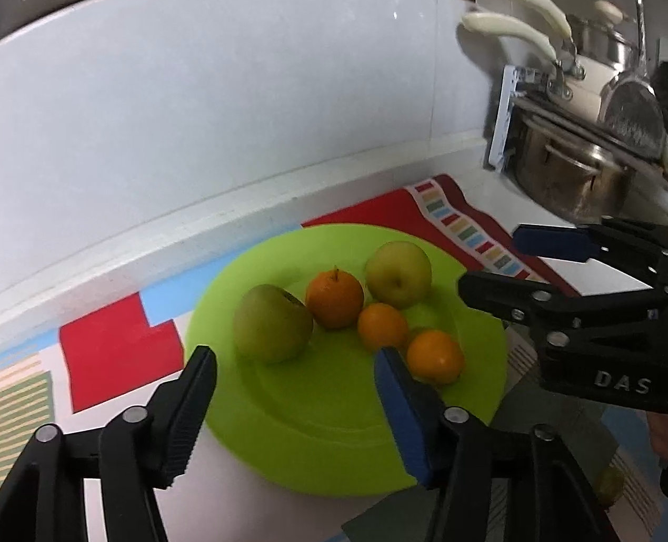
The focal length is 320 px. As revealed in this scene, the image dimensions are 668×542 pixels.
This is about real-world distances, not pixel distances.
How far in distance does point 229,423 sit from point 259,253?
14.4cm

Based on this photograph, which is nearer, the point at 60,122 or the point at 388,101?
the point at 60,122

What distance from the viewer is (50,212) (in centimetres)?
17.1

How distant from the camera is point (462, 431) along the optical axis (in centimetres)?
7.2

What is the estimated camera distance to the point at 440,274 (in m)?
0.253

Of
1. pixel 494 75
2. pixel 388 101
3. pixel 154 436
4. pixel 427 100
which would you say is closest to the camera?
pixel 154 436

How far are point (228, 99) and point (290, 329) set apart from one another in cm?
17.7

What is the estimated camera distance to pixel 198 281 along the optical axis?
253 mm

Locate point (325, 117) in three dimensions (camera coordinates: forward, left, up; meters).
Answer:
(0.271, 0.005, 0.140)

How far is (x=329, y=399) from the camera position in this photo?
0.190m

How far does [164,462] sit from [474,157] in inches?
19.04

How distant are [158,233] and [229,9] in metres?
0.189

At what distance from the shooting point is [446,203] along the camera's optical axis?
0.350 metres

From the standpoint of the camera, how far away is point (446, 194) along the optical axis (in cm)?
35.2

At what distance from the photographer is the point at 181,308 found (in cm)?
23.6

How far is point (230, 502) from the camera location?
0.141m

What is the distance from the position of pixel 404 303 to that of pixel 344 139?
0.567 feet

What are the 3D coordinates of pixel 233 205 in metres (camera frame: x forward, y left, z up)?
(0.267, 0.086, 0.057)

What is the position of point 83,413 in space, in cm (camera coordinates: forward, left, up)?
(16.5, 17.8, -10.6)

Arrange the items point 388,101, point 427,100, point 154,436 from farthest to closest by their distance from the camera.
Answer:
point 427,100, point 388,101, point 154,436

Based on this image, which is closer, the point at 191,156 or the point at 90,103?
the point at 90,103

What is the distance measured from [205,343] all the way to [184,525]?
12.2 cm

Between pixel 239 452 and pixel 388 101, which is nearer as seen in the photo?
pixel 239 452
